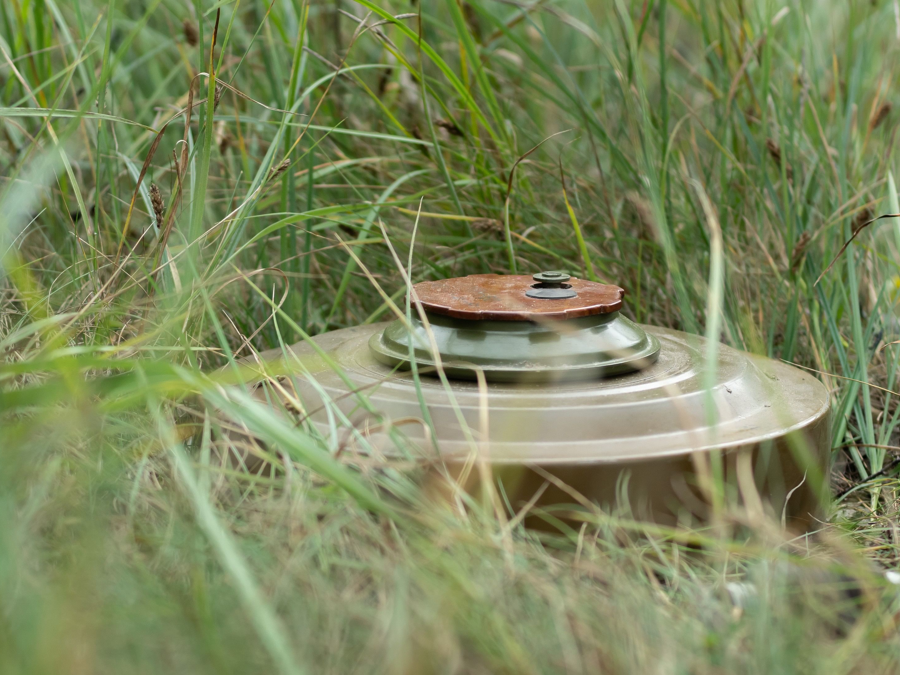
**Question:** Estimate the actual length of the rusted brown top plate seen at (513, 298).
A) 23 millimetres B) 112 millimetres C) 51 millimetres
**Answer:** B) 112 millimetres

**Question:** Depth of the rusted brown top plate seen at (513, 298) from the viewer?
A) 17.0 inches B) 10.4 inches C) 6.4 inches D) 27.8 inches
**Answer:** D) 27.8 inches

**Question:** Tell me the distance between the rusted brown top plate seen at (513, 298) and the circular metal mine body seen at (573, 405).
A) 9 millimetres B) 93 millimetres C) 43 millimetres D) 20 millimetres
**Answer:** B) 93 millimetres

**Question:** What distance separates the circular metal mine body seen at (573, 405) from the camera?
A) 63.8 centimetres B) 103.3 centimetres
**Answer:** A) 63.8 centimetres

